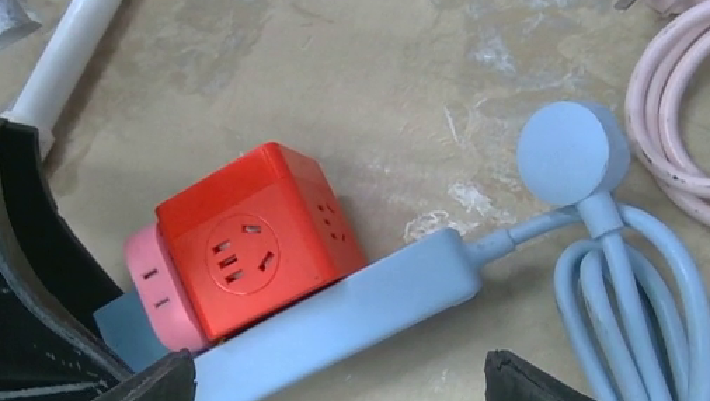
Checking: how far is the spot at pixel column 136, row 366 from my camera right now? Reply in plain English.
Looks like 26.0 centimeters.
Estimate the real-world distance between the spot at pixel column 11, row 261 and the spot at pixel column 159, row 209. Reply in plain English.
I get 6.1 centimeters.
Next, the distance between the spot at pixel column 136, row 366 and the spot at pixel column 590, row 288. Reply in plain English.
About 19.0 centimeters apart.
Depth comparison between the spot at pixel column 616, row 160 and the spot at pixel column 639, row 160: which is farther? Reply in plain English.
The spot at pixel column 639, row 160 is further away.
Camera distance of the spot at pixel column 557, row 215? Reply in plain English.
Around 23.2 centimeters.
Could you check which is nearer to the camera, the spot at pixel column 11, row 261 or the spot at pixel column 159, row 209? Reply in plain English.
The spot at pixel column 11, row 261, I think.
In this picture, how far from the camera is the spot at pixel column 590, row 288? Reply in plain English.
About 21.9 centimeters.
